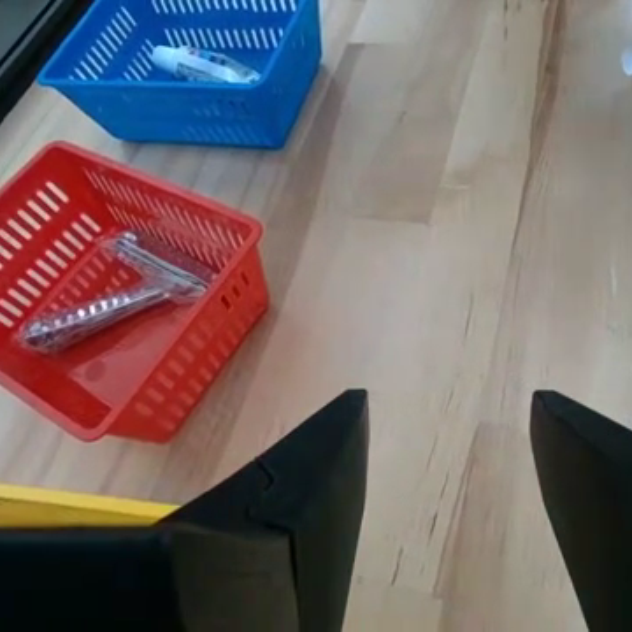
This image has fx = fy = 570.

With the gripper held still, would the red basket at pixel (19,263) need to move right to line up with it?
yes
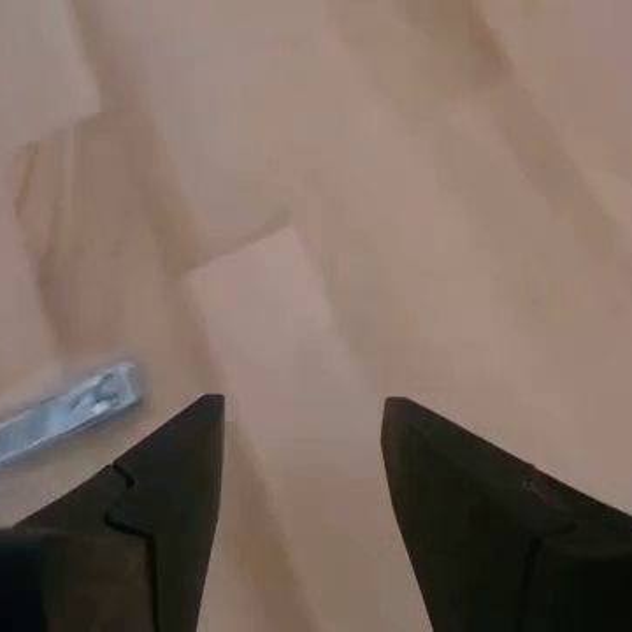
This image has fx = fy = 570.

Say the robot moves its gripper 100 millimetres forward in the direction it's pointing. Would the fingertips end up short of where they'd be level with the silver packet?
no
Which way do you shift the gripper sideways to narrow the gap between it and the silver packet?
left
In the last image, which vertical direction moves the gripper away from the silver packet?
up
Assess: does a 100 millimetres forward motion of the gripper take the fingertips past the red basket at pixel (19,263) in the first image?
no
